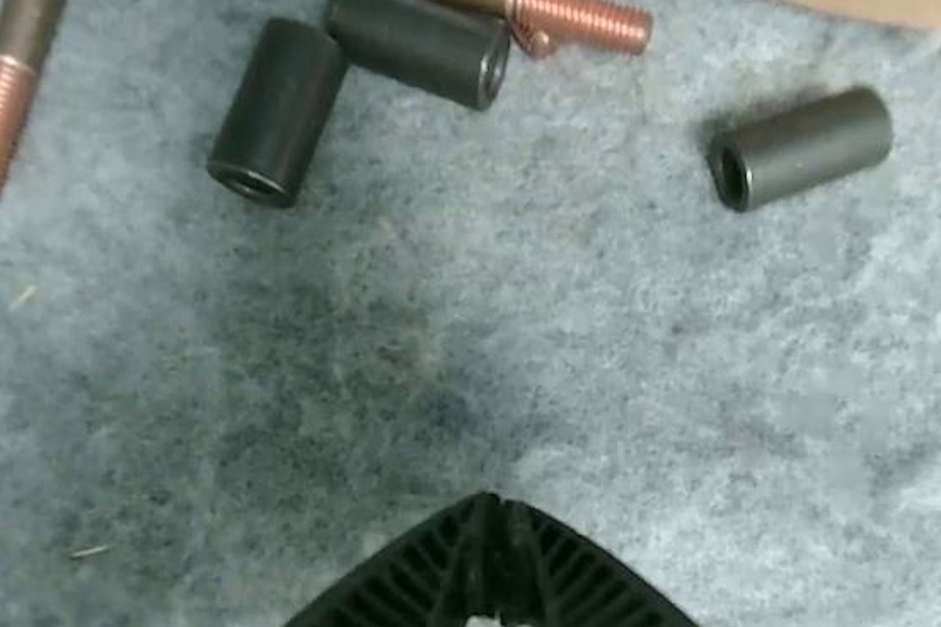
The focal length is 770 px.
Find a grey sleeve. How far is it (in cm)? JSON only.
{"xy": [800, 149], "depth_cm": 15.7}
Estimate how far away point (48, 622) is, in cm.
14.3
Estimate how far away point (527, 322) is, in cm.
16.1
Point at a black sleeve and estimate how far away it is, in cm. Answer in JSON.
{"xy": [277, 115], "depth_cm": 15.2}
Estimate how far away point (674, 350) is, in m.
0.162
